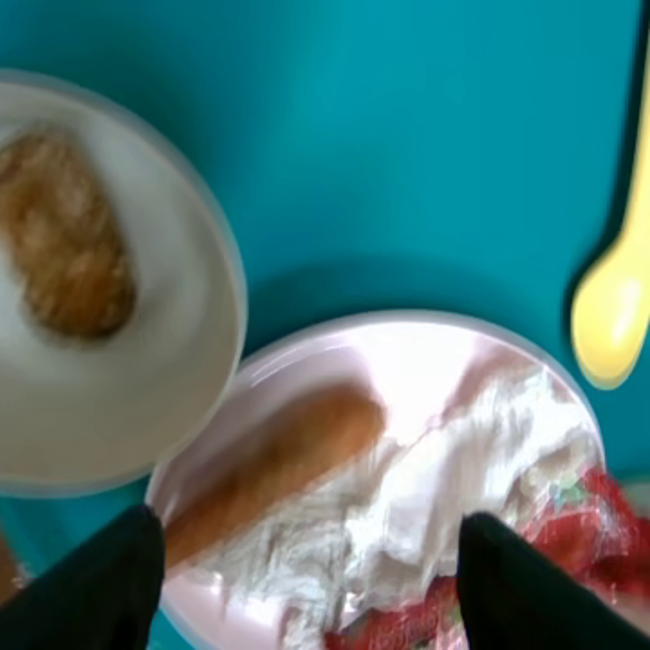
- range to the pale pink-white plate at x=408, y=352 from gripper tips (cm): 12.3
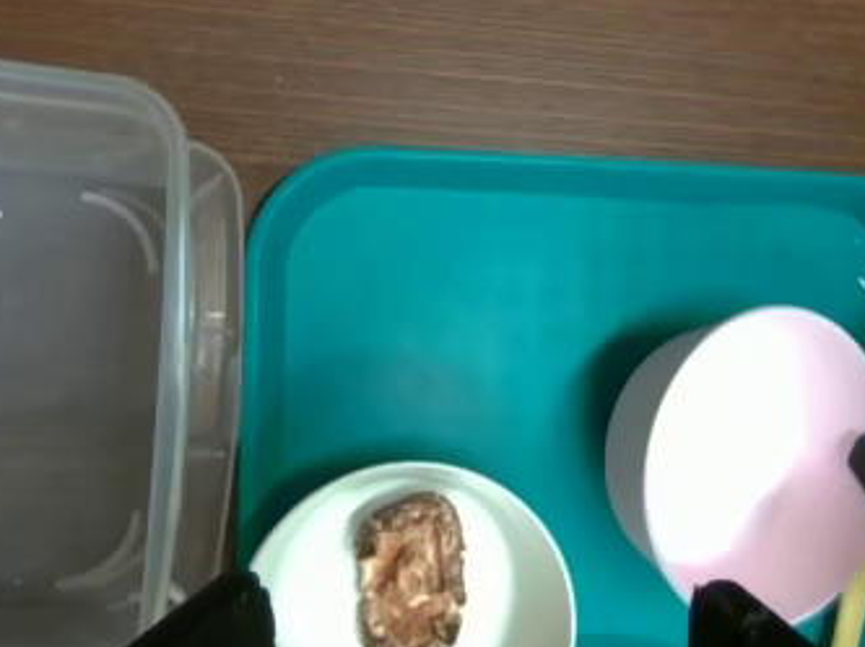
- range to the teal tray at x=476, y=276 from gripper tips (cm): 25.7
